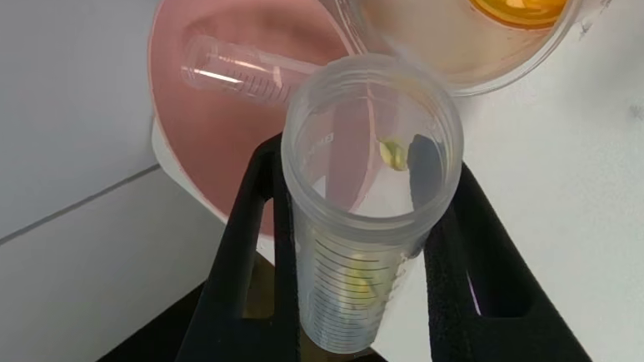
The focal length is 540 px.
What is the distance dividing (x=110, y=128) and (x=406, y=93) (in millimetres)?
348

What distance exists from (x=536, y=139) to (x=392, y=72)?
189 millimetres

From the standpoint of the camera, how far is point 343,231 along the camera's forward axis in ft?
0.333

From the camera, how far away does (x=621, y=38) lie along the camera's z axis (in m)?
0.234

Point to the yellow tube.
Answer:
(356,225)

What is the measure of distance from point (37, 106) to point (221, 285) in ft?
1.022

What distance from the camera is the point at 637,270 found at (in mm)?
271

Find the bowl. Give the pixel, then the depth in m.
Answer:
(197, 150), 0.328 m

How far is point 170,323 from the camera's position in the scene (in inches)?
44.00

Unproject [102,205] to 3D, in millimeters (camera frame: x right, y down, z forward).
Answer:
(-190, 21, 461)

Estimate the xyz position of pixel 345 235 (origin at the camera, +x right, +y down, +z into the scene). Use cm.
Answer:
(0.4, 1.0, 10.2)

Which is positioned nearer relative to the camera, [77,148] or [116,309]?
[77,148]

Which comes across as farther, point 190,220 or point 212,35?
point 190,220

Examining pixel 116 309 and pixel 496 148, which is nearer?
pixel 496 148

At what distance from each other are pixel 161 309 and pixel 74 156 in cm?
37.1

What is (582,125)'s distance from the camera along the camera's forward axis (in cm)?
25.7

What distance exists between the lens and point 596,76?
9.67 inches

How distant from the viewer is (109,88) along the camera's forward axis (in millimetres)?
382

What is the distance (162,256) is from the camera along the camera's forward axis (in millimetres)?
623
